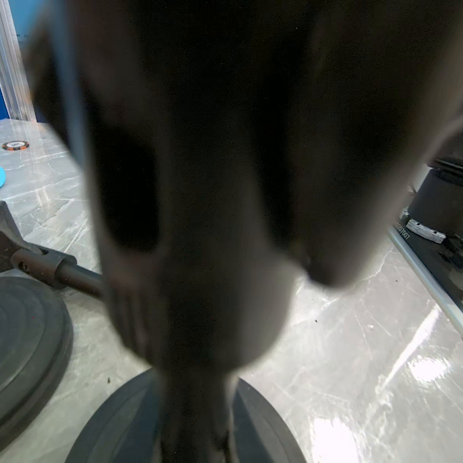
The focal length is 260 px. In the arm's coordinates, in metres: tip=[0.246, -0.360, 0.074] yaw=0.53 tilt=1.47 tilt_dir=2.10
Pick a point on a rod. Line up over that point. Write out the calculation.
Rod: pixel (75, 276)
Spot straight below the gripper: (186, 450)
Error right in the image ≈ -0.084 m
Error up in the image ≈ 0.088 m
Image right, in the arm's axes = (cos(yaw), sin(yaw)) = (cos(0.53), sin(0.53)) = (0.863, 0.506)
Image up, in the arm's axes = (-sin(yaw), cos(yaw)) = (-0.506, 0.863)
Move = error right · image right + error up · image up = -0.084 · (0.863, 0.506) + 0.088 · (-0.506, 0.863) = (-0.117, 0.033) m
Goal = tip + move = (0.246, -0.360) + (-0.117, 0.033) = (0.129, -0.327) m
Distance to move = √((-0.117)² + 0.033²) = 0.122 m
Lined up before moving (within 0.02 m)? 0.122 ≥ 0.02, so no
